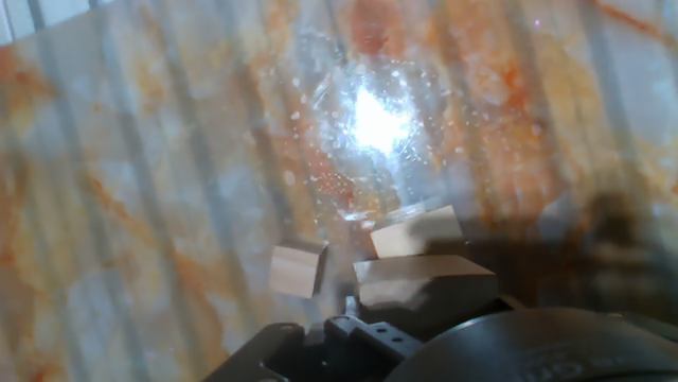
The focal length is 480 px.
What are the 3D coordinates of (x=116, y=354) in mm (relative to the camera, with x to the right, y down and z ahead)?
(-167, 117, 350)

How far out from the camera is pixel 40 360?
35.7cm

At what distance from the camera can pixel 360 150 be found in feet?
1.064

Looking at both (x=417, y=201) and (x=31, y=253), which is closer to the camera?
(x=417, y=201)

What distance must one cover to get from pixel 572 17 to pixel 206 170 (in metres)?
0.262

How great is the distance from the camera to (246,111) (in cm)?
33.1

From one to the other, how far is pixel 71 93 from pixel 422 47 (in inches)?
9.81

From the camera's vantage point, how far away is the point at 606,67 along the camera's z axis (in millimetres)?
306

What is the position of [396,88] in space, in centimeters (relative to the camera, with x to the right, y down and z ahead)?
(3.4, -7.0, 32.0)

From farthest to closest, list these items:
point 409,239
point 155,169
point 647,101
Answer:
point 155,169 → point 647,101 → point 409,239

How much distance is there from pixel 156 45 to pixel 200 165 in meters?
0.089

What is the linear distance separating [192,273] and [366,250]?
12.5 centimetres

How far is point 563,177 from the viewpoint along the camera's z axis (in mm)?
312

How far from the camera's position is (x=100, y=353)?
1.153 feet

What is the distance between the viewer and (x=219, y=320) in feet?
1.118

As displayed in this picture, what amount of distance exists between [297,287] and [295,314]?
4.1cm

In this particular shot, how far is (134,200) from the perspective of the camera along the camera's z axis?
343mm

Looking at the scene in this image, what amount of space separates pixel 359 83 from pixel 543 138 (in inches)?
4.95

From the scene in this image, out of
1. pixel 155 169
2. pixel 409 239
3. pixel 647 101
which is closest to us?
pixel 409 239

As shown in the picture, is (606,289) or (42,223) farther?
(42,223)

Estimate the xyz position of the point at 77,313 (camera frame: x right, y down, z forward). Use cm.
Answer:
(-19.6, 8.8, 35.2)

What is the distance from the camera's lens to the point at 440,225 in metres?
0.274

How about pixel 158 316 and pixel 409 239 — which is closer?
pixel 409 239
